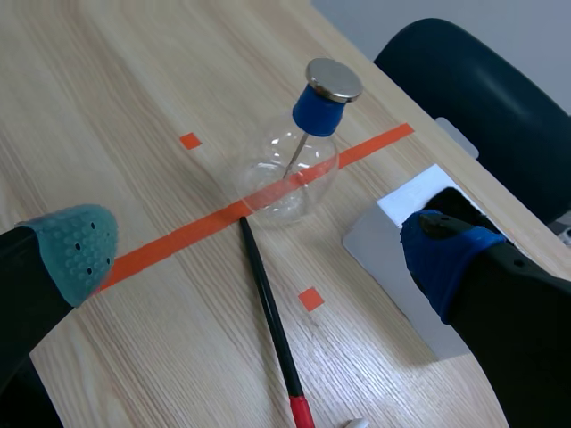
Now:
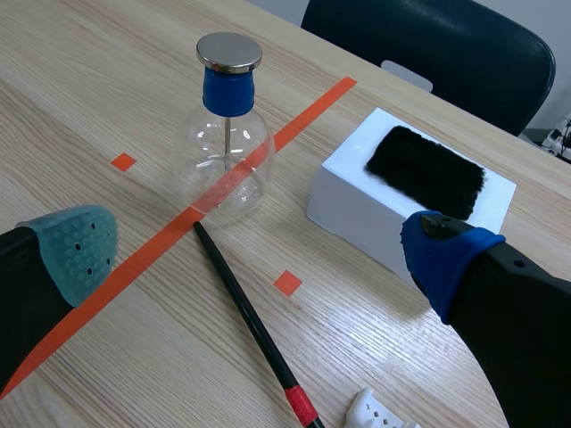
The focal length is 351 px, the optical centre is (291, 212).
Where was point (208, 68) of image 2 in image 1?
[311, 87]
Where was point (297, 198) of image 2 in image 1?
[337, 223]
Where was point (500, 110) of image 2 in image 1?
[536, 196]
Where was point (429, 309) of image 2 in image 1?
[431, 362]
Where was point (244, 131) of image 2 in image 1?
[317, 151]
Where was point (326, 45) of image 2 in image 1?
[395, 89]
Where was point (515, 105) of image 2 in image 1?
[551, 196]
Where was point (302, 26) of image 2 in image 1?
[376, 62]
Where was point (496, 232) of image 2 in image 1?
hidden
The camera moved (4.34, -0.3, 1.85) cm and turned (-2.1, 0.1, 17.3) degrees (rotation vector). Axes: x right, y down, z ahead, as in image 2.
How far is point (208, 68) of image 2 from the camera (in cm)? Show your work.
Match in image 1: (311, 87)
Lens distortion: small
Corrected for the turn = (311, 87) rotated by (2.1, -0.1, -17.3) degrees = (270, 72)
Parallax in x = 270 - 208 = 62 px
Pixels from centre = 270 - 291 = -21 px
Depth = (focal length * move right - pixels from centre * move ahead) / parallax = (351 * 4.34 - (-21) * 1.85) / 62 = (1523.34 - (-38.85)) / 62 = 1562.19 / 62 = 25.2 cm
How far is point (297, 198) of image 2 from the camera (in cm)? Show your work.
Match in image 1: (337, 223)
Lens distortion: small
Corrected for the turn = (337, 223) rotated by (2.1, -0.1, -17.3) degrees = (336, 196)
Parallax in x = 336 - 297 = 39 px
Pixels from centre = 336 - 291 = 45 px
Depth = (focal length * move right - pixels from centre * move ahead) / parallax = (351 * 4.34 - 45 * 1.85) / 39 = (1523.34 - 83.25) / 39 = 1440.09 / 39 = 36.9 cm
